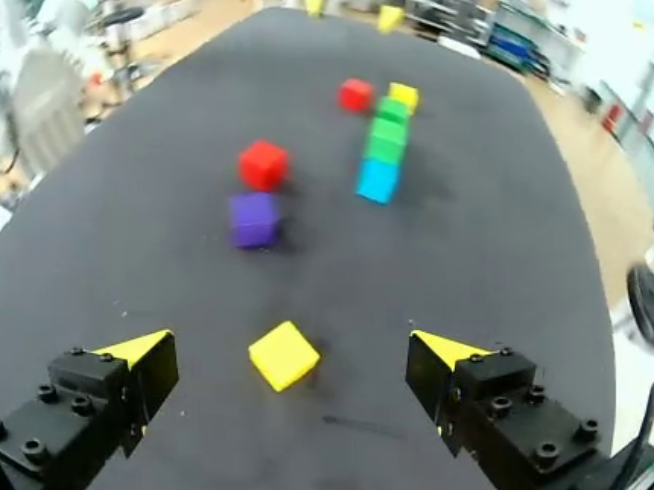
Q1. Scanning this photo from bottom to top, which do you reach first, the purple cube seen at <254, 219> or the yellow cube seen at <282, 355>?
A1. the yellow cube

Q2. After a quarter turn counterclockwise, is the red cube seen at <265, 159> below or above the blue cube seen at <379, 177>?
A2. below

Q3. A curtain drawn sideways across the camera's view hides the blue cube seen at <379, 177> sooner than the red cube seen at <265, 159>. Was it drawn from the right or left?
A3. right

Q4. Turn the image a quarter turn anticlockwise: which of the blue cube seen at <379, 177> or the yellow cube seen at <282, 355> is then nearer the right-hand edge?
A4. the yellow cube

